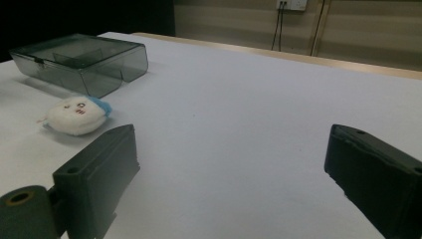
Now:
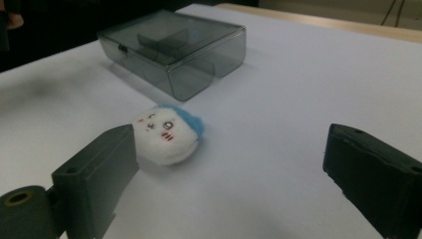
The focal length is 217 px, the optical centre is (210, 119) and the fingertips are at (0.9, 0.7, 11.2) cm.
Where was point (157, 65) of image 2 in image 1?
[71, 69]
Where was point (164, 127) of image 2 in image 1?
[78, 106]
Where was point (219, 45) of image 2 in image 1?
[124, 56]
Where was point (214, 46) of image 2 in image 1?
[120, 56]
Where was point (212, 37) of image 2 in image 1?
[118, 51]
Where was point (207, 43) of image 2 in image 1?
[114, 54]
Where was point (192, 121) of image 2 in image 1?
[101, 104]
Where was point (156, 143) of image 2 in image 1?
[71, 116]
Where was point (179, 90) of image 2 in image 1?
[93, 91]
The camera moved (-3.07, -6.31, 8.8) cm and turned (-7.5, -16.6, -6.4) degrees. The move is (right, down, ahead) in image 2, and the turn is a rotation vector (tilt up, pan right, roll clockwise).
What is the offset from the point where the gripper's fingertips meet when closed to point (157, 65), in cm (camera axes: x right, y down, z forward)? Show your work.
In image 1: (71, 69)
Lens distortion: small
With the camera's turn undone = (71, 69) rotated by (7.5, 16.6, 6.4) degrees = (151, 35)
Shift in y = 35 - 65 = -30 px
Pixels from centre = 35 - 119 = -84 px
Depth = (focal length · move down - pixels from centre · move ahead) / shift = (217 · (-6.31) - (-84) · 8.8) / (-30) = (-1369.27 - (-739.2)) / (-30) = -630.07 / (-30) = 21.0 cm
Right of the camera = (x - centre x) · depth / focal length = (157 - 210) · 21.0 / 217 = -5.1 cm
Down from the camera = (y - centre y) · depth / focal length = (65 - 119) · 21.0 / 217 = -5.2 cm
Offset = (right, down, depth) - fingertips = (-5.1, -5.2, 21.0) - (0.9, 0.7, 11.2) = (-6.0, -5.9, 9.8) cm
Would closing now pinch that exact spot? no
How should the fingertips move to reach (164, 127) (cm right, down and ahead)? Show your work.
In image 1: (78, 106)
Lens distortion: small
With the camera's turn undone = (78, 106) rotated by (7.5, 16.6, 6.4) degrees = (155, 70)
Shift in y = 70 - 127 = -57 px
Pixels from centre = 70 - 119 = -49 px
Depth = (focal length · move down - pixels from centre · move ahead) / shift = (217 · (-6.31) - (-49) · 8.8) / (-57) = (-1369.27 - (-431.2)) / (-57) = -938.07 / (-57) = 16.5 cm
Right of the camera = (x - centre x) · depth / focal length = (164 - 210) · 16.5 / 217 = -3.5 cm
Down from the camera = (y - centre y) · depth / focal length = (127 - 119) · 16.5 / 217 = 0.6 cm
Offset = (right, down, depth) - fingertips = (-3.5, 0.6, 16.5) - (0.9, 0.7, 11.2) = (-4.4, -0.1, 5.3) cm
Would closing now pinch that exact spot? no
